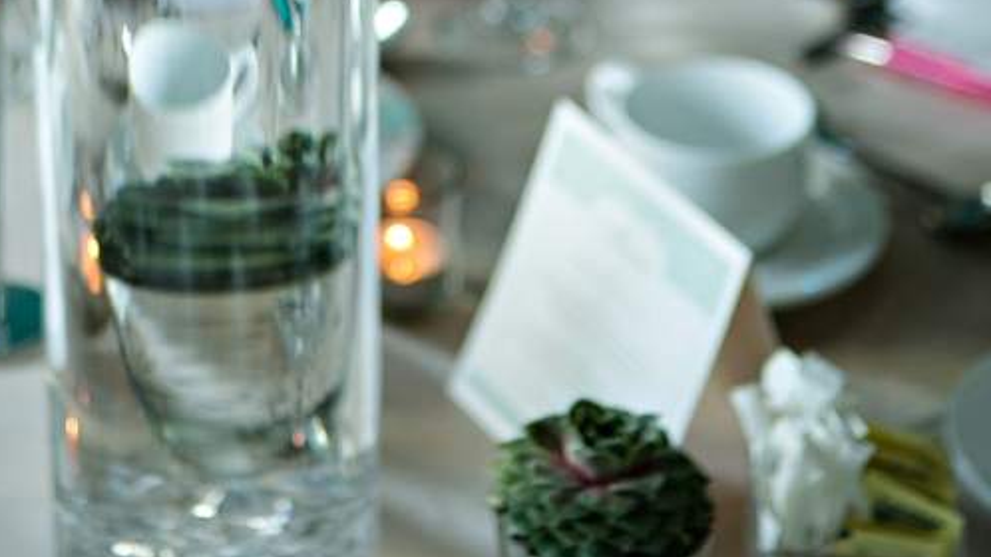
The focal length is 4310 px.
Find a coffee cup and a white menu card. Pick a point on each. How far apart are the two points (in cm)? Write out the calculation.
Coffee cup: at (717, 136), depth ~ 196.3 cm
White menu card: at (599, 291), depth ~ 180.2 cm
Offset in the image plane ~ 8.4 cm
Depth offset = 196.3 - 180.2 = 16.1 cm
Total distance = sqrt(offset in the image plane**2 + depth offset**2) = sqrt(8.4**2 + 16.1**2) = 18.2 cm
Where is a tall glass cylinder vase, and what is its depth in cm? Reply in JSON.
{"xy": [209, 60], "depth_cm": 160.2}
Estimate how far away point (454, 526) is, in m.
1.779
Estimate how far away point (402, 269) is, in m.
1.905
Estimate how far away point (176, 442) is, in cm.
163.9
